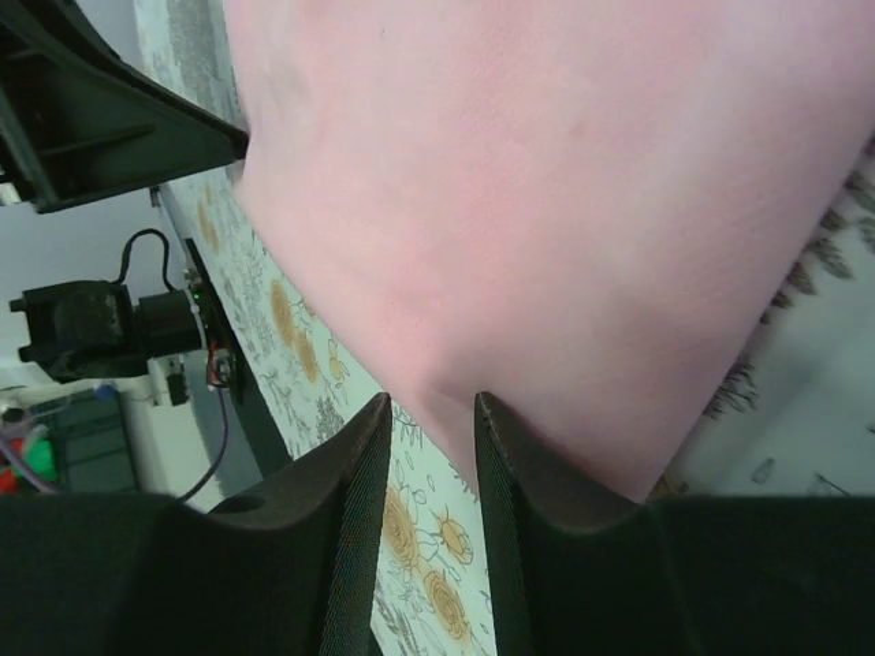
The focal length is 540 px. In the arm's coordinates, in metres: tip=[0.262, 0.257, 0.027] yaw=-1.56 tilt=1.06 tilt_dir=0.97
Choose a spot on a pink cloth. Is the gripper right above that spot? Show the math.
Pink cloth: at (544, 204)
Spot straight below the gripper: (463, 393)
Gap right in the image ≈ 0.030 m
Gap up in the image ≈ 0.057 m
Image right, in the arm's axes = (cos(yaw), sin(yaw)) = (cos(-1.56), sin(-1.56)) = (0.011, -1.000)
Image up, in the arm's axes = (-sin(yaw), cos(yaw)) = (1.000, 0.011)
Move = gap right * image right + gap up * image up = 0.030 * (0.011, -1.000) + 0.057 * (1.000, 0.011) = (0.057, -0.029) m
New position = tip + move = (0.262, 0.257) + (0.057, -0.029) = (0.319, 0.228) m
Distance to move = sqrt(0.057^2 + (-0.029)^2) = 0.064 m
Lined up (within 0.02 m)? 0.064 >= 0.02, so no
